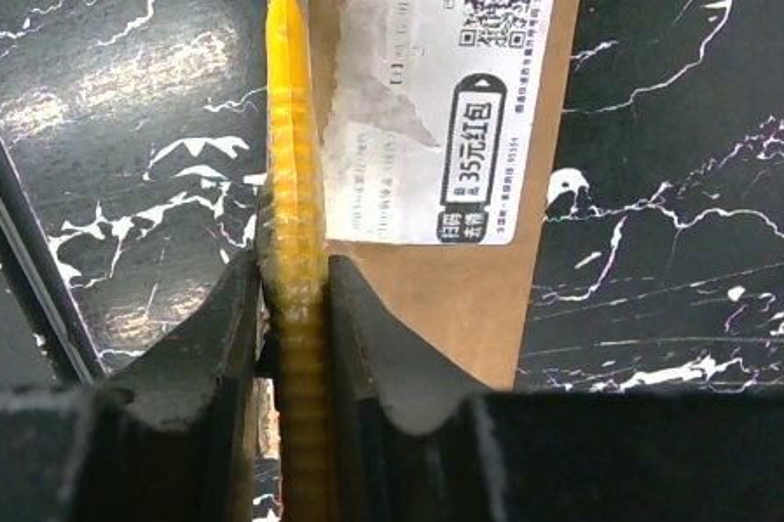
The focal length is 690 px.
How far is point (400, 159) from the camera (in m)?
0.170
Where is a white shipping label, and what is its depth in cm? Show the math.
Location: (444, 20)
Opposite edges: (337, 76), (535, 106)
Size in the image = sqrt((535 - 337)^2 + (106 - 76)^2) = 200 px
True size: about 4.9 cm
Depth = focal length * true size / size in the image = 690 * 4.9 / 200 = 16.9 cm
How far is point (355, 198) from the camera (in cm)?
17.4
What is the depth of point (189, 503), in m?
0.054
